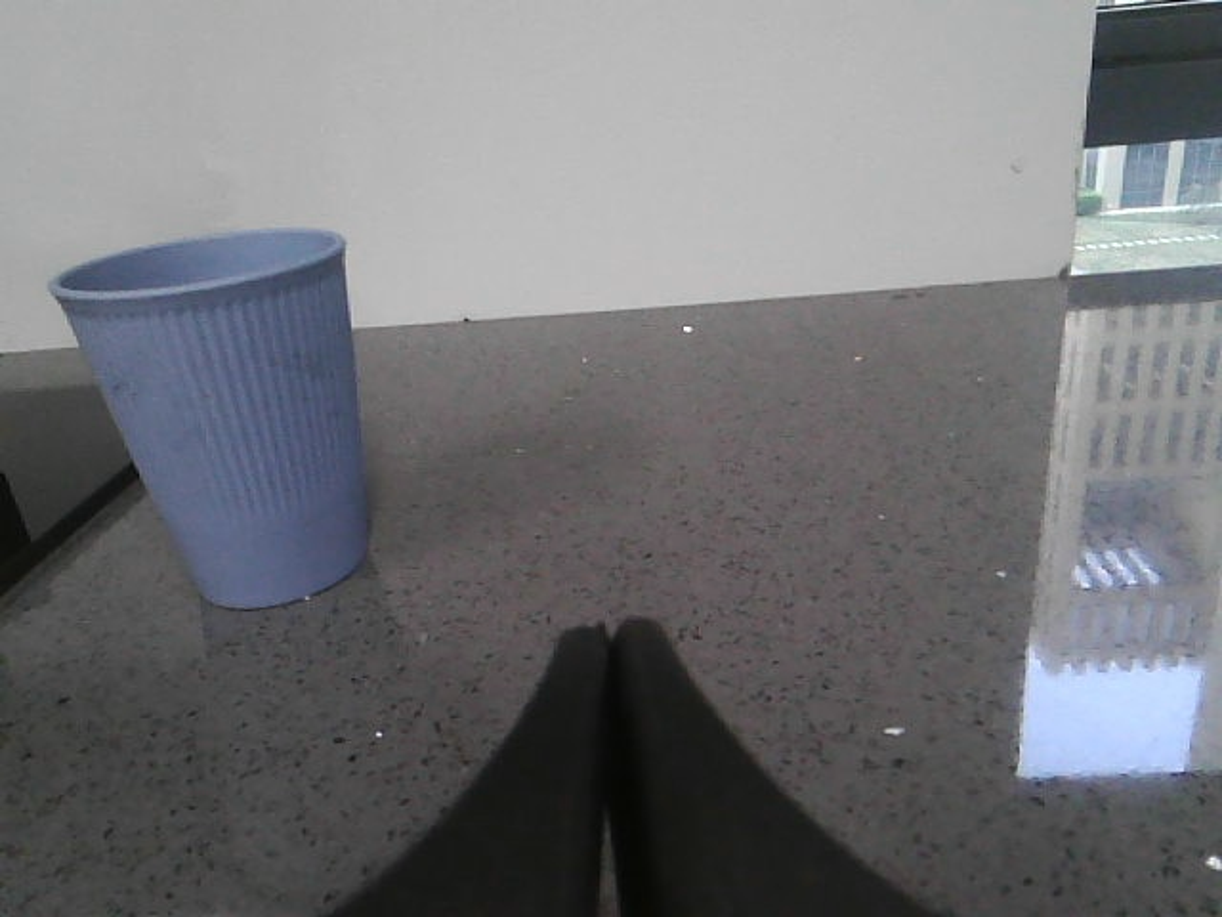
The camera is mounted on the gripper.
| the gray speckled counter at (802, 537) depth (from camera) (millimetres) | 308 |
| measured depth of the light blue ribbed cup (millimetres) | 263 |
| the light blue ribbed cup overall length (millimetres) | 123 |
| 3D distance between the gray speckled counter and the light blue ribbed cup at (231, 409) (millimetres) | 179 |
